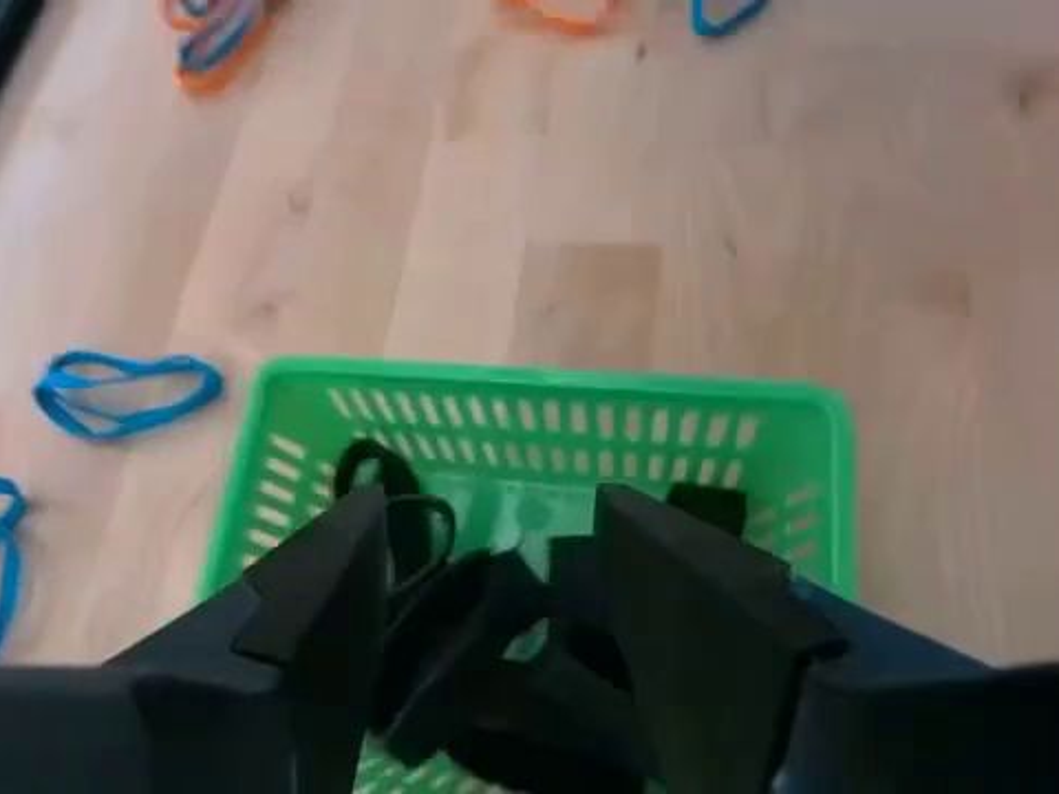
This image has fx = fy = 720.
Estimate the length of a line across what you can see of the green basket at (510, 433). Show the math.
Real span ~ 14.9 cm
Edges: (230, 477), (852, 477)
Apparent span = 852 - 230 = 622 px
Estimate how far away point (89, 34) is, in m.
0.38
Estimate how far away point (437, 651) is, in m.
0.18
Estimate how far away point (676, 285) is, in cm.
24.4
